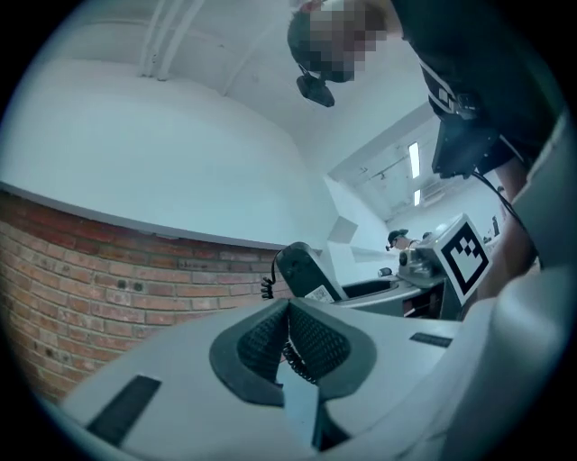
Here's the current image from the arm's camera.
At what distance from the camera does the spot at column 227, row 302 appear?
0.56 m.

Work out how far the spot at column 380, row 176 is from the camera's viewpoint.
2.51 m.

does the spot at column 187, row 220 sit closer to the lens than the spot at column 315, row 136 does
Yes.

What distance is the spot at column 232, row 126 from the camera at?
0.92 m.

